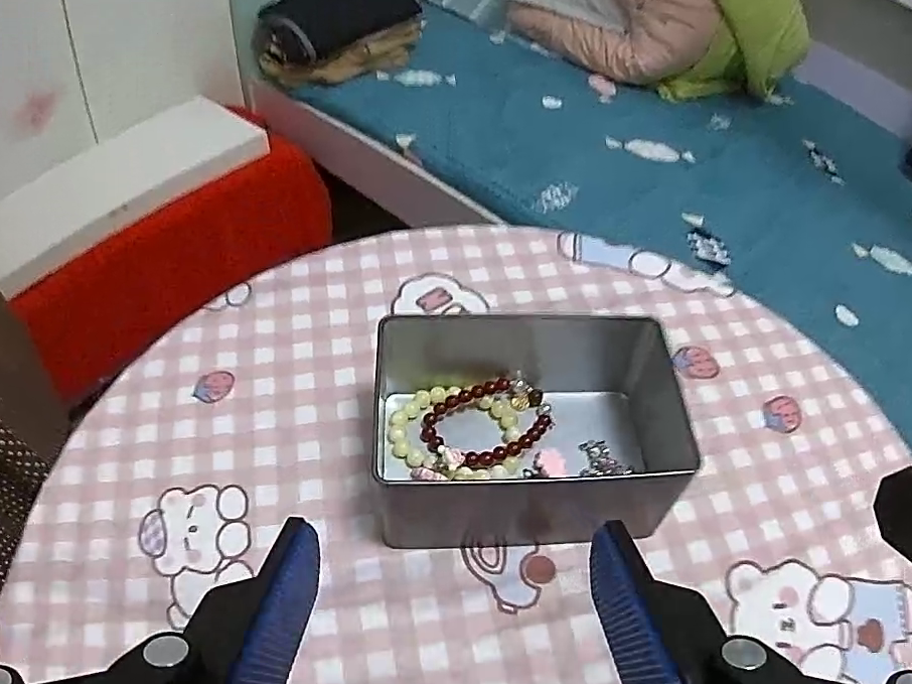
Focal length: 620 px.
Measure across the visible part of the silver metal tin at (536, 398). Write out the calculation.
Actual size ~ 11.6 cm
Edges: (530, 545), (540, 313)
Apparent size = sqrt((540 - 530)**2 + (545 - 313)**2) = 232 px
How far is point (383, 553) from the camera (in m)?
0.296
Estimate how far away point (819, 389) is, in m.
0.370
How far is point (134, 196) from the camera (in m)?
0.978
